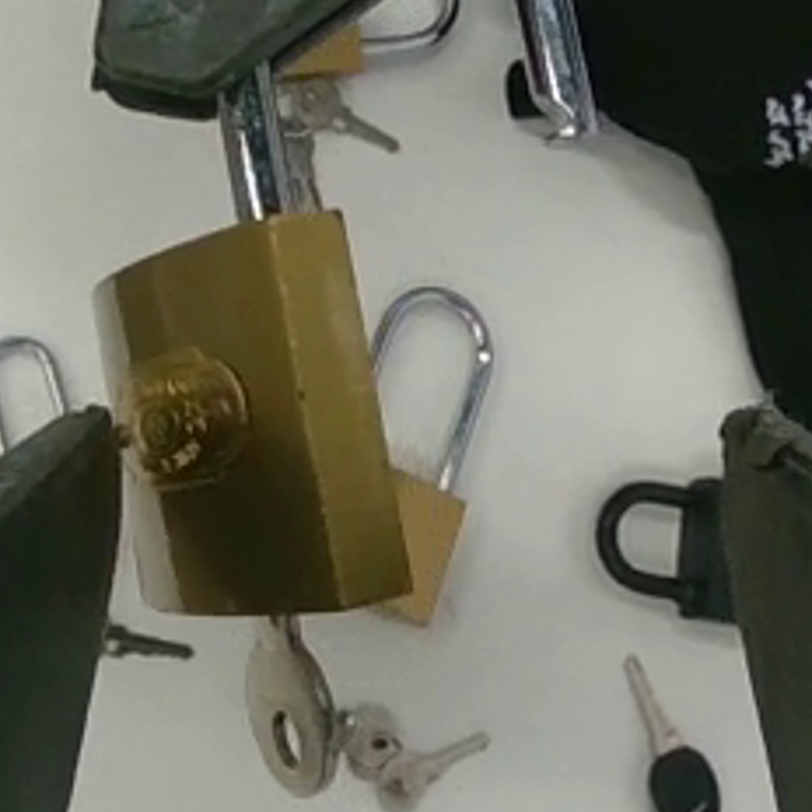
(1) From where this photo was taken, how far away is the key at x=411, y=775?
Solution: About 45.1 cm.
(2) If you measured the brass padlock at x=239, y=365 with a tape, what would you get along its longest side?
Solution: About 3.8 cm.
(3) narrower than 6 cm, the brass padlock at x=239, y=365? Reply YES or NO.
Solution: YES.
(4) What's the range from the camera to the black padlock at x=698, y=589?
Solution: About 49.9 cm.
